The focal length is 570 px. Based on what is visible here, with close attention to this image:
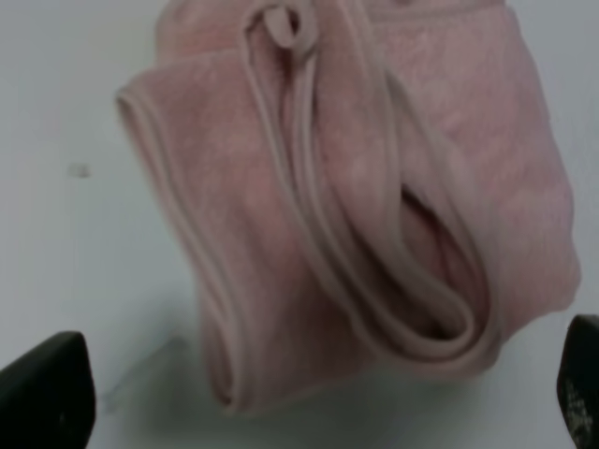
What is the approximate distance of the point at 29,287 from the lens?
0.699 feet

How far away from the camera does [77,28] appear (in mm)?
236

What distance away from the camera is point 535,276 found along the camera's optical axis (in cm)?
23.7

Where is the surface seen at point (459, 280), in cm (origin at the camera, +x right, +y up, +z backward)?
(6.1, -2.2, -21.7)

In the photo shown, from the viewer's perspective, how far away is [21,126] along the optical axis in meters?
0.221

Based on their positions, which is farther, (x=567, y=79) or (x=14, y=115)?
(x=567, y=79)

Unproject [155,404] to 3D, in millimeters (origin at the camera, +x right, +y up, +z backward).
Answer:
(-56, -72, -226)

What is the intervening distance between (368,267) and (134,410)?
10.6 cm

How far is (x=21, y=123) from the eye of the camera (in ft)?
0.726

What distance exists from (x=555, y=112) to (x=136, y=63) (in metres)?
0.249

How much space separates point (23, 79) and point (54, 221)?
57 mm

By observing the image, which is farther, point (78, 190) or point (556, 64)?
point (556, 64)

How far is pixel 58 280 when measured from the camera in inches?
8.57

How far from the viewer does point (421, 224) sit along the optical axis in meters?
0.221

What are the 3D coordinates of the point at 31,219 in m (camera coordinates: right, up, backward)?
(-0.101, 0.001, -0.217)

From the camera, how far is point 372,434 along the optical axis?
26.2cm

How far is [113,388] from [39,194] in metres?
0.080

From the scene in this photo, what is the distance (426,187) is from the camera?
21.8 centimetres

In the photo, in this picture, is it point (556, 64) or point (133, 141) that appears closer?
point (133, 141)

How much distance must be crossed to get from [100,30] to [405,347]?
0.180 m

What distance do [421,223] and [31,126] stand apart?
156mm
